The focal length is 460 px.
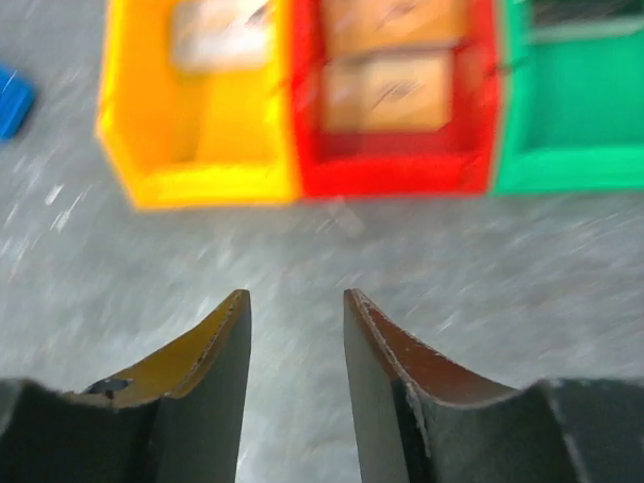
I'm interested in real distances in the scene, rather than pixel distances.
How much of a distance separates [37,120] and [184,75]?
0.141m

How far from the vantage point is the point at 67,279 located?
0.357 metres

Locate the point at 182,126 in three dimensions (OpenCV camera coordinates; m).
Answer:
(-0.110, -0.091, 0.357)

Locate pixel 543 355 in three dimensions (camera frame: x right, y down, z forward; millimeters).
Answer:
(142, 74, 301)

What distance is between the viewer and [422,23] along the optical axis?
33.2cm

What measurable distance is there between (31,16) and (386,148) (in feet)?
1.136

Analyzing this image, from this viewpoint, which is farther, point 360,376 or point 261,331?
point 261,331

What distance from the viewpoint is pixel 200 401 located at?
7.4cm

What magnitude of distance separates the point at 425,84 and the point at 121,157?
0.715 ft

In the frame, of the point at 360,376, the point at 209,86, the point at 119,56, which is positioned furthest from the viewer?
the point at 209,86

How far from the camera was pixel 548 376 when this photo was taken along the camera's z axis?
29.9 centimetres

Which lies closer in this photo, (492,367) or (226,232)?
(492,367)

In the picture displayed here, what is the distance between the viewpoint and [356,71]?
34.3cm

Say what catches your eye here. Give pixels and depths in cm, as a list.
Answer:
- credit cards (390, 89): 33.8 cm
- red bin (395, 172): 29.0 cm

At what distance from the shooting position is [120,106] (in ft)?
0.957

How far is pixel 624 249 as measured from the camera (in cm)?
30.4

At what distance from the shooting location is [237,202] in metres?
0.318

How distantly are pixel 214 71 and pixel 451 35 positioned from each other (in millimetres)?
179
